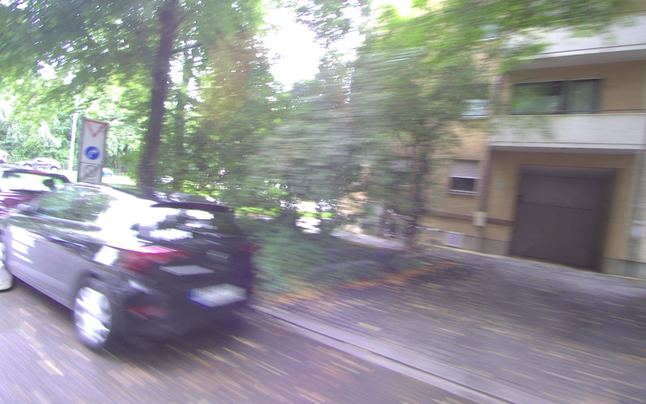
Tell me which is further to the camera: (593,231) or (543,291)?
(593,231)

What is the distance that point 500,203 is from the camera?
1191 centimetres

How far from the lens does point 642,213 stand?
977cm

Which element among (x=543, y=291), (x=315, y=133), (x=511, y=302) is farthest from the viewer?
(x=543, y=291)

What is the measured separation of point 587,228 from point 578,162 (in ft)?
13.1

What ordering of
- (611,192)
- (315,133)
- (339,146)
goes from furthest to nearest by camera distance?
1. (611,192)
2. (315,133)
3. (339,146)

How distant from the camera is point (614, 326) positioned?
16.8ft

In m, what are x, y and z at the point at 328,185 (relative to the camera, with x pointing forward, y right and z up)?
(4.87, 0.07, 0.36)

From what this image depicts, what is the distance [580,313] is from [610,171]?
7.96m

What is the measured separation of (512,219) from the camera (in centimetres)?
1211

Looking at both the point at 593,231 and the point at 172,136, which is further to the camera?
the point at 593,231

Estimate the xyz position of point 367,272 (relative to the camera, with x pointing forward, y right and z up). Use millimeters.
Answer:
(6668, 864, -1194)

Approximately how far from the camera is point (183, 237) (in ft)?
10.1

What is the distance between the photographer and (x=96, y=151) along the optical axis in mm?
10342

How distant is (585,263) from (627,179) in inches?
174

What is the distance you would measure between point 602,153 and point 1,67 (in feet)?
52.6

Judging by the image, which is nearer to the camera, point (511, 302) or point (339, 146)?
point (339, 146)

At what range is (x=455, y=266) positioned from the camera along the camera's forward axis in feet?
29.2

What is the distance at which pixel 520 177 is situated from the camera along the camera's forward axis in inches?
549

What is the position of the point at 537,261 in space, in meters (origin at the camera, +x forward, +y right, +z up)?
(11.41, 7.34, -1.67)

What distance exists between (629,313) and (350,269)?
4.94 m

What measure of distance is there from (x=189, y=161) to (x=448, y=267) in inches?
360

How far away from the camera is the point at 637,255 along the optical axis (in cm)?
985
